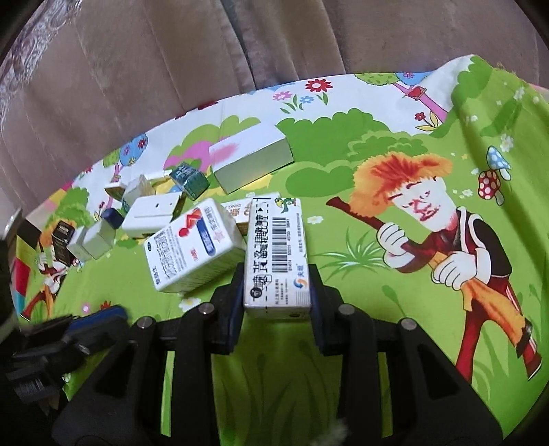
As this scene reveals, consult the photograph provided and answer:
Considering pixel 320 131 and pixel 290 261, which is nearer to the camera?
pixel 290 261

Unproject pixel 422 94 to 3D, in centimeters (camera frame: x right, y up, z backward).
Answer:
(21.6, 17.7, -22.1)

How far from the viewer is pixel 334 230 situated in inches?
6.30

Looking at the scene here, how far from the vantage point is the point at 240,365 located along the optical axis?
4.13 inches

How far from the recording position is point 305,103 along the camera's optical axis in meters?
0.293

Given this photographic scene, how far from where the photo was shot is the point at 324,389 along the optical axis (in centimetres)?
8.4

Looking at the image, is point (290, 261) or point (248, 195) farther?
point (248, 195)

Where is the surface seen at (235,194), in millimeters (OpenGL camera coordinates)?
(-47, 21, -230)

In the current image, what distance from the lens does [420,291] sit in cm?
10.5

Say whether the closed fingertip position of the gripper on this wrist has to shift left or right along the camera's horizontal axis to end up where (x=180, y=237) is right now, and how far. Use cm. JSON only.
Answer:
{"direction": "left", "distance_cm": 6.5}

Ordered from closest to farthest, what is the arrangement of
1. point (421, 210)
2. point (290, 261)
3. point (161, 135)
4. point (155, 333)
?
1. point (155, 333)
2. point (290, 261)
3. point (421, 210)
4. point (161, 135)

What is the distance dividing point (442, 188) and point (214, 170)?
9.16 inches

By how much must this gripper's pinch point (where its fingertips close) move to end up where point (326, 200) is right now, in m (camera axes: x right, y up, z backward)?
(0.043, 0.048, -0.056)

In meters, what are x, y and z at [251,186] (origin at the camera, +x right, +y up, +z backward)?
(-0.028, 0.031, -0.233)

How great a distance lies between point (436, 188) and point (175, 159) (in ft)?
1.240

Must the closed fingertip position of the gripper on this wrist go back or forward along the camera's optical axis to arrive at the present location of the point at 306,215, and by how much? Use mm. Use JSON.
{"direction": "forward", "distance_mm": 50}

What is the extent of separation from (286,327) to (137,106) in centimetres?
45.6

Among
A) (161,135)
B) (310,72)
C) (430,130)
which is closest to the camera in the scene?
(430,130)

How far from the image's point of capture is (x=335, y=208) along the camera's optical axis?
175 millimetres

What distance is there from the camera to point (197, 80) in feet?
0.975

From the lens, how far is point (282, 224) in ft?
0.402

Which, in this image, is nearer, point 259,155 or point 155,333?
point 155,333

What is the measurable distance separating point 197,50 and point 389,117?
0.317 m

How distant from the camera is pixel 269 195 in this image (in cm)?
21.2

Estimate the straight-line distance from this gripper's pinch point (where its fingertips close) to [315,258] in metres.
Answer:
0.032

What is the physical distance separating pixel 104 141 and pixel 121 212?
26.1 centimetres

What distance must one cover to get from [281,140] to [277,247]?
0.465 ft
